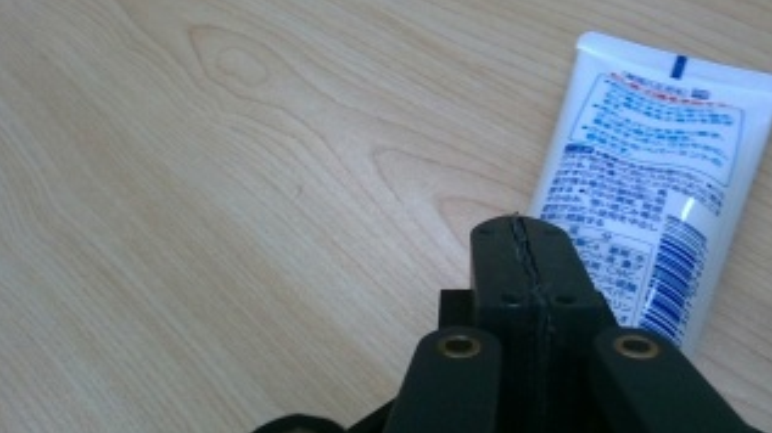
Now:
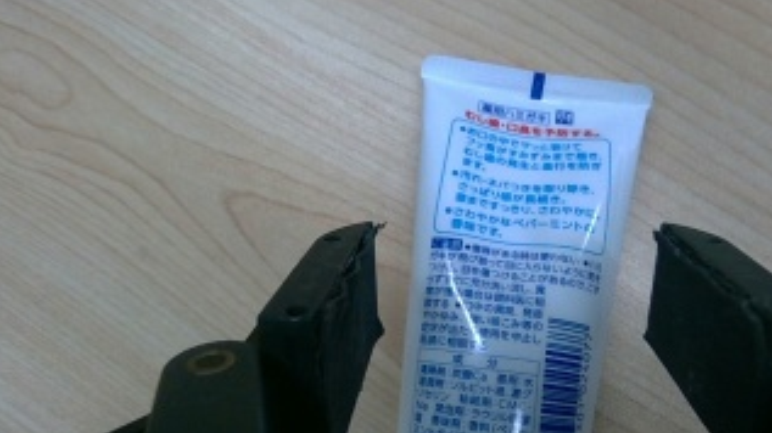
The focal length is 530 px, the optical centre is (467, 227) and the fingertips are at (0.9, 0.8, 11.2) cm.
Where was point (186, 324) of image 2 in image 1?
[323, 251]
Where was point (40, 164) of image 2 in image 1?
[234, 122]
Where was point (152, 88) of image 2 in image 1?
[329, 73]
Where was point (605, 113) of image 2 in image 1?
[740, 94]
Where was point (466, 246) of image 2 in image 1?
[596, 152]
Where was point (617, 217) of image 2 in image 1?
[744, 162]
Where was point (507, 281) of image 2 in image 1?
[631, 182]
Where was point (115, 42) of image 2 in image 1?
[308, 43]
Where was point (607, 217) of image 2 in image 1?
[735, 160]
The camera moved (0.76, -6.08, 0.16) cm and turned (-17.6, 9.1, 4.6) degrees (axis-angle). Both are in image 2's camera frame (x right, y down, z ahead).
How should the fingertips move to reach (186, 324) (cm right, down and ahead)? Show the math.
Match in image 1: (323, 251)
Lens distortion: small
Without the rotation = (323, 251) rotated by (17.6, -9.1, -4.6) degrees = (217, 98)
Parallax in y = 98 − 324 = -226 px
Pixels from centre = 98 − 227 = -129 px
Depth = (focal length × move down − pixels from centre × move ahead) / parallax = (530 × (-6.08) − (-129) × 0.16) / (-226) = (-3222.4 − (-20.64)) / (-226) = -3201.76 / (-226) = 14.2 cm
Right of the camera = (x − centre x) × depth / focal length = (186 − 467) × 14.2 / 530 = -7.5 cm
Down from the camera = (y − centre y) × depth / focal length = (324 − 227) × 14.2 / 530 = 2.6 cm
Offset = (right, down, depth) − fingertips = (-7.5, 2.6, 14.2) − (0.9, 0.8, 11.2) = (-8.4, 1.8, 3.0) cm
If I closed now, would that point be between the fingertips? no
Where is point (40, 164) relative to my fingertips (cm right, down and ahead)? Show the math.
Match in image 1: (234, 122)
Lens distortion: small
Without the rotation = (234, 122) rotated by (17.6, -9.1, -4.6) degrees = (70, -57)
Parallax in y = -57 − 164 = -221 px
Pixels from centre = -57 − 227 = -284 px
Depth = (focal length × move down − pixels from centre × move ahead) / parallax = (530 × (-6.08) − (-284) × 0.16) / (-221) = (-3222.4 − (-45.44)) / (-221) = -3176.96 / (-221) = 14.4 cm
Right of the camera ≈ -11.8 cm
Down from the camera ≈ -1.7 cm
Offset = (right, down, depth) − fingertips = (-11.8, -1.7, 14.4) − (0.9, 0.8, 11.2) = (-12.7, -2.5, 3.2) cm
If I closed now, would that point be between the fingertips? no
